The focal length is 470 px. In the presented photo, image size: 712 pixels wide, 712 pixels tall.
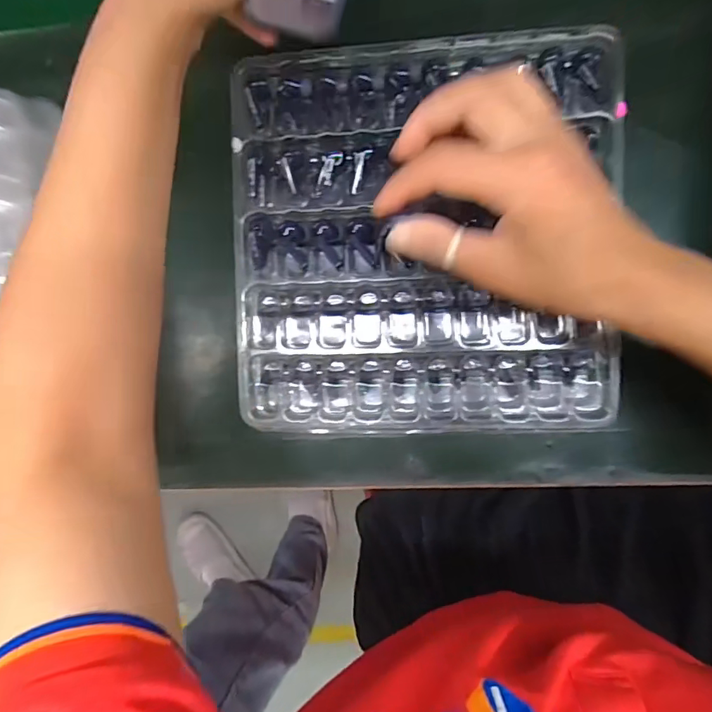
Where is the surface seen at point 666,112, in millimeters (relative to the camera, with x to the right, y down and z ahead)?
(235, -185, 359)

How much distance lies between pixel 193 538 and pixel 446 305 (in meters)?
1.072

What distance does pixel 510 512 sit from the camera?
1.402 feet

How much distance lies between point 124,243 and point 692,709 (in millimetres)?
328

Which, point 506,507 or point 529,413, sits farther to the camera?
point 506,507

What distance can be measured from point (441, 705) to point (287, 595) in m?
0.653

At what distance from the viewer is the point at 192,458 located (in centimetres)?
39.9

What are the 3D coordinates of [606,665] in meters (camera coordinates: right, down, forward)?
(0.124, 0.153, 0.234)

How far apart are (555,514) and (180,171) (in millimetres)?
443

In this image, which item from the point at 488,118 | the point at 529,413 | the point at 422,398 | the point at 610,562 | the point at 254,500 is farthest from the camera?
the point at 254,500

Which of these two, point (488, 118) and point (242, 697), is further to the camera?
point (242, 697)

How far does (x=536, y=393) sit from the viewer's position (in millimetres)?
330

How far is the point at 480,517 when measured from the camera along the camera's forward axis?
0.427 meters

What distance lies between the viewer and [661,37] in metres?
0.353

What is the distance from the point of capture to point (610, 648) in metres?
0.244

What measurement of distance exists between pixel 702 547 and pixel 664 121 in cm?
34.9

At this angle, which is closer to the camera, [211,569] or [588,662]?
[588,662]

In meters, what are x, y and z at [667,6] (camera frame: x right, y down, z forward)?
(0.228, -0.255, 0.345)

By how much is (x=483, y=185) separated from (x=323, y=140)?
5.83 inches

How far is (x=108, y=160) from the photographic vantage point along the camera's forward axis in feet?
0.697

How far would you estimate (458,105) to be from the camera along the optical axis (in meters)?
0.225

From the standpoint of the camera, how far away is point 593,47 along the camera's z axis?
0.950 feet

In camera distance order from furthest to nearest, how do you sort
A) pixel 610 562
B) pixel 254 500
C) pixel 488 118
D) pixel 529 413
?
pixel 254 500 > pixel 610 562 > pixel 529 413 > pixel 488 118
